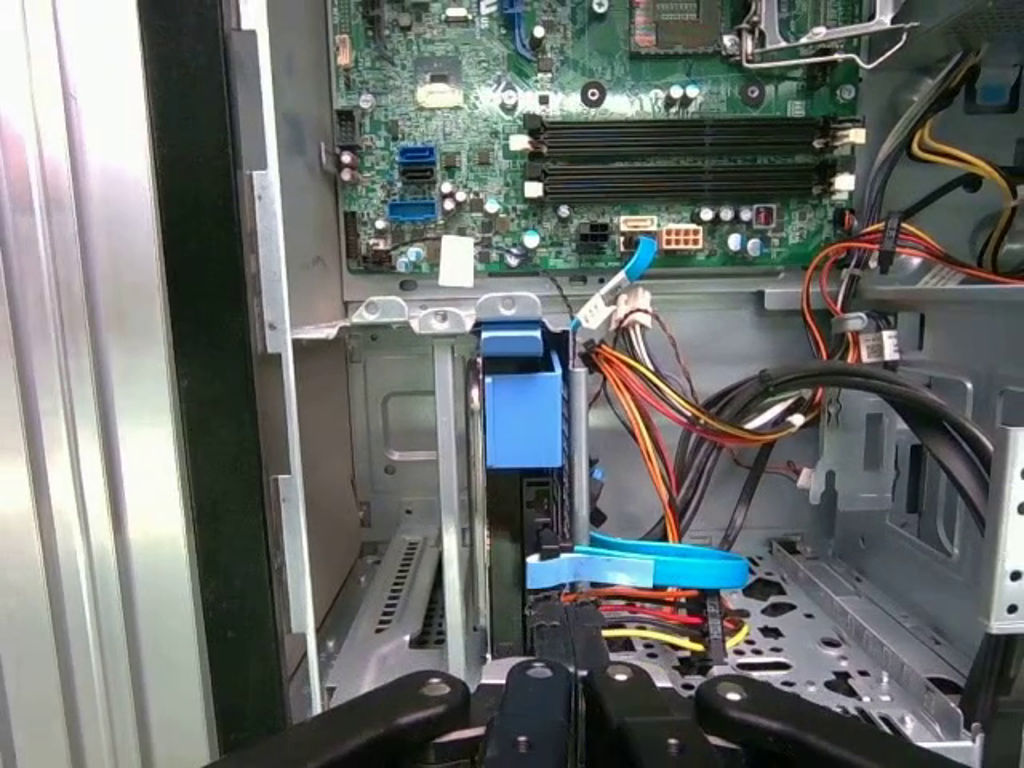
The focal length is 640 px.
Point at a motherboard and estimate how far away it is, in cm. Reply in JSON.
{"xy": [592, 128], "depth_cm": 29.7}
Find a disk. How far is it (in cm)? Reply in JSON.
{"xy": [522, 412], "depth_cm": 17.6}
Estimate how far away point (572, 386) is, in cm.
18.6
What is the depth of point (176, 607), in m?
0.356
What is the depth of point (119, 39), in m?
0.311
